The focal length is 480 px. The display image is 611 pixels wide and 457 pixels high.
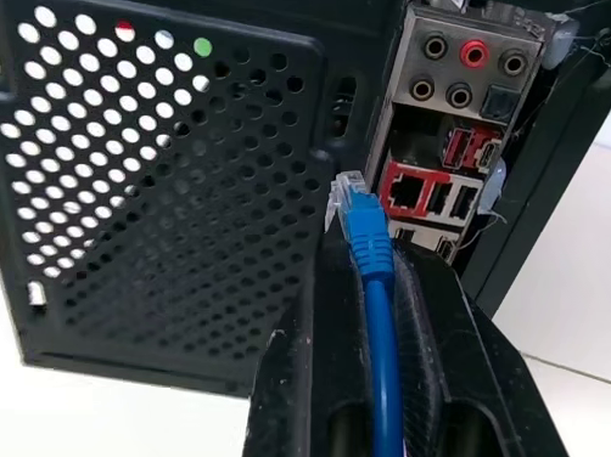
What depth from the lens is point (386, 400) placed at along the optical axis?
6.7cm

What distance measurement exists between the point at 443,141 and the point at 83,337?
16.5 centimetres

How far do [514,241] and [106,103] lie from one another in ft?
0.465

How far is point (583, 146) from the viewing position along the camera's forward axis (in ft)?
0.476

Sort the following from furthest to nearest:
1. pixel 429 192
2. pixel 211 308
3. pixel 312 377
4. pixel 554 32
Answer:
pixel 211 308, pixel 429 192, pixel 554 32, pixel 312 377

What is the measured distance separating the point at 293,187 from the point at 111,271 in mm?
79

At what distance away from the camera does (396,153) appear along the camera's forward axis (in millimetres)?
158

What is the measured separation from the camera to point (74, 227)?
0.562 ft

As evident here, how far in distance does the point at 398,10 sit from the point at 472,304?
0.088 metres

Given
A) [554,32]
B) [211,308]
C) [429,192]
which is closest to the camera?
[554,32]

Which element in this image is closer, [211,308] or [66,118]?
[66,118]

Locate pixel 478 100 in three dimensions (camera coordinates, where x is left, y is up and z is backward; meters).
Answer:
(-0.052, 0.038, -0.140)

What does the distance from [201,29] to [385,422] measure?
0.109 meters

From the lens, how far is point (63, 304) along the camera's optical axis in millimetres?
194

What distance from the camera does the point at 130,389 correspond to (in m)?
0.220

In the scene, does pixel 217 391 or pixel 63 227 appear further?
pixel 217 391

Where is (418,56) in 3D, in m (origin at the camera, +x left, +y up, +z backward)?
(-0.032, 0.049, -0.133)

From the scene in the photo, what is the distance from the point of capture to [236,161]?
0.153 m

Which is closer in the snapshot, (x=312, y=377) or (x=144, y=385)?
(x=312, y=377)

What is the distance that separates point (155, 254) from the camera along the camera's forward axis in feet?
0.581

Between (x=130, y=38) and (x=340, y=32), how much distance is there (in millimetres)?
57

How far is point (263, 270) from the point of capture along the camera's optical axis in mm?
179

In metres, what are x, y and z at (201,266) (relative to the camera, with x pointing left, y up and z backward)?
(0.038, -0.014, -0.179)
